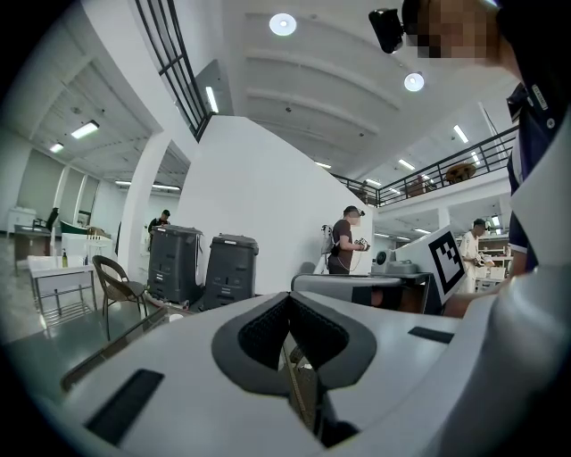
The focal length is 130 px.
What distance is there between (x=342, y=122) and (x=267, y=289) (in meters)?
6.10

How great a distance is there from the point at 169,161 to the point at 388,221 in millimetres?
7371

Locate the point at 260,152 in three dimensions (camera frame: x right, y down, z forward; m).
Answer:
(-0.489, -1.421, 2.310)

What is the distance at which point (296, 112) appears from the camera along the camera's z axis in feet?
13.53

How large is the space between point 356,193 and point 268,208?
394.1 centimetres

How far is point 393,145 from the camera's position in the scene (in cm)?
386.3

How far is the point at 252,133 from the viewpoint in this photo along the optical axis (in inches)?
91.63

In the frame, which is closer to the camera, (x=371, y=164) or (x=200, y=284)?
(x=200, y=284)

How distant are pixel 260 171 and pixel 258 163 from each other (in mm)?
173

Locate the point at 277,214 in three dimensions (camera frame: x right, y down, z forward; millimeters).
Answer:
(-155, -223, 2266)

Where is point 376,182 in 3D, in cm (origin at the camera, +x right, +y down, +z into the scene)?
(504.7, -252.1, 646.3)

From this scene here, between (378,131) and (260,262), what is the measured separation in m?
6.51

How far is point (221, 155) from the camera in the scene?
2194 mm

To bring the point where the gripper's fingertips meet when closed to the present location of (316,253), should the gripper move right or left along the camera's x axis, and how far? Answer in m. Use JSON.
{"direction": "right", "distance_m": 0.525}

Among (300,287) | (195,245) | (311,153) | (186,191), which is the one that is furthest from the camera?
(311,153)

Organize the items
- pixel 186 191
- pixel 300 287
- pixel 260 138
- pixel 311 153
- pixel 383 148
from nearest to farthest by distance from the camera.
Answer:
pixel 300 287
pixel 186 191
pixel 260 138
pixel 383 148
pixel 311 153

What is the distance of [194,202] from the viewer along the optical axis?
204.6 cm

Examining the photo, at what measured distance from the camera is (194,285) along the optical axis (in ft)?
5.00

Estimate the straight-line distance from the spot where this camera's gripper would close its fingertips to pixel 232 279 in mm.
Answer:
1483

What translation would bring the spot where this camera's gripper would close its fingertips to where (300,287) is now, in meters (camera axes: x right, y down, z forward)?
(0.006, 0.007, 0.018)

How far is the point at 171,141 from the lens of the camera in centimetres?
144.0

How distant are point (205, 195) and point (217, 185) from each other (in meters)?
0.26

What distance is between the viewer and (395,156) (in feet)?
13.34

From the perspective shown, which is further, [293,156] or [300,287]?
[293,156]

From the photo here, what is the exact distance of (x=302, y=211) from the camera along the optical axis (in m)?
2.35

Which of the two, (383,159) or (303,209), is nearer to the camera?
(303,209)

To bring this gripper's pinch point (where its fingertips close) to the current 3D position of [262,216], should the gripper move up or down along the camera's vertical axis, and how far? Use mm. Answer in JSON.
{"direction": "up", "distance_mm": 243}
